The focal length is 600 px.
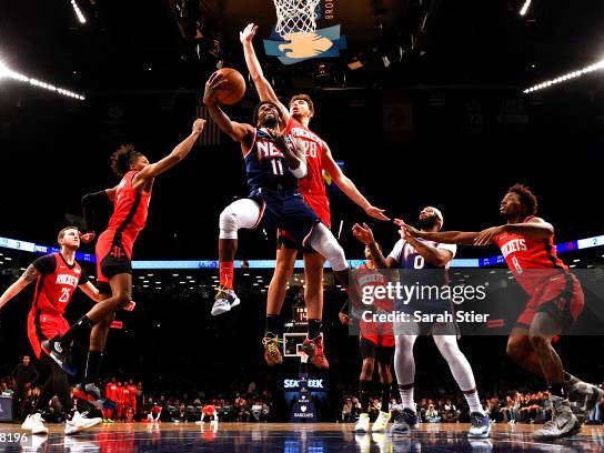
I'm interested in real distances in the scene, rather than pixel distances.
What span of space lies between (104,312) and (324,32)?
23.8 feet

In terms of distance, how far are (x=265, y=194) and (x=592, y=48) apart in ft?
44.3

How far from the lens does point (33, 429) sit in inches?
238

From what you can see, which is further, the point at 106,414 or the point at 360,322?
the point at 106,414

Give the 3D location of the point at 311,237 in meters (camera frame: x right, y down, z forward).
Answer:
(0.08, 0.09, 5.02)

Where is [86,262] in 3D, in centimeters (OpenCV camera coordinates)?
(-942, 157, 2602)

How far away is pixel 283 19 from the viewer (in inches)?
398

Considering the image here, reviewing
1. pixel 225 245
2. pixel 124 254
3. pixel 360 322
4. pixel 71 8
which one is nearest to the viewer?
pixel 225 245

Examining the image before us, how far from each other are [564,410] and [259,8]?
9.01m

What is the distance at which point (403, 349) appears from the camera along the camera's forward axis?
6532 mm

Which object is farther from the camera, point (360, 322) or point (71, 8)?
point (71, 8)

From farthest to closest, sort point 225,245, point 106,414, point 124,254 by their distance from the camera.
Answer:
point 106,414 → point 124,254 → point 225,245

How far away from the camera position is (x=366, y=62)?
13.6m

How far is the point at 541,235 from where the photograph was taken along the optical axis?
5.55 metres

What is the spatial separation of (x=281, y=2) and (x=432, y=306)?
606 cm

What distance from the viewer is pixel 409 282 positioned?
707 centimetres

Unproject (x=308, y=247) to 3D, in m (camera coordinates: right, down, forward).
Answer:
(0.05, 0.18, 5.21)

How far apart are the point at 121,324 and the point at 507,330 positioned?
16673 millimetres

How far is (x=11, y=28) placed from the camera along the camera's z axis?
13.9 meters

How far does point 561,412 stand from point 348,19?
8769mm

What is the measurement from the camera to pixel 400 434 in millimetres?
6288

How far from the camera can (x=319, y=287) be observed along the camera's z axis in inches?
212

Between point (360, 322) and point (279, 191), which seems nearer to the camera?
point (279, 191)
